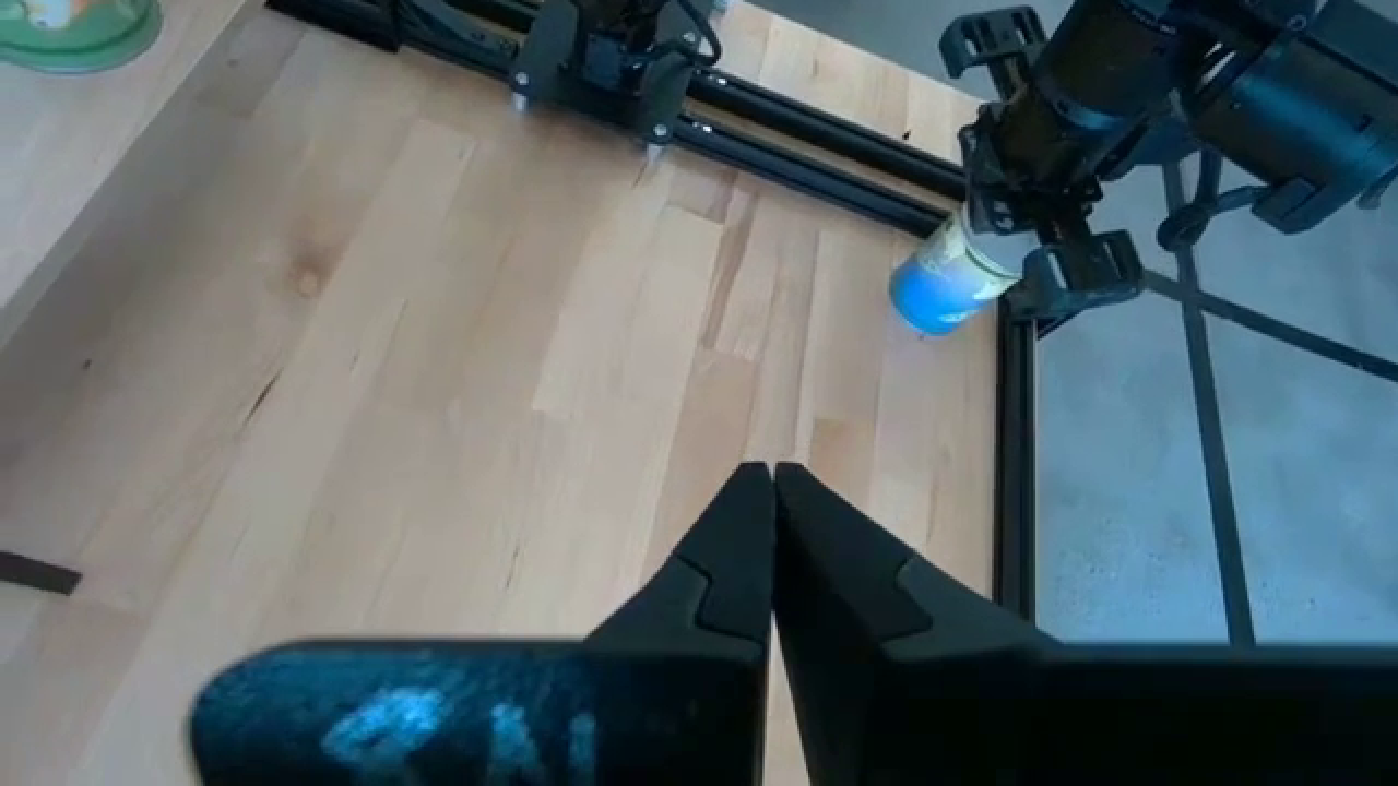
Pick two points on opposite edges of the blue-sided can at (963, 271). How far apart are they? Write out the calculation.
Actual span ≈ 6.2 cm
Endpoints: (930, 236), (989, 300)
Span in the image = √((989 - 930)² + (300 - 236)²) = 87 px
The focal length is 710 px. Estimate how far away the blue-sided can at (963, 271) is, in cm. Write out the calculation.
Depth = focal length · actual span / span in the image = 710 · 6.2 / 87 = 50.6 cm
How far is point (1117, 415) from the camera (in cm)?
170.6
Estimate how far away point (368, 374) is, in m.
0.423
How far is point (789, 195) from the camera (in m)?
0.572
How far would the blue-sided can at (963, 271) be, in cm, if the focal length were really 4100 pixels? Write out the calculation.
Depth = focal length · actual span / span in the image = 4100 · 6.2 / 87 = 292.2 cm
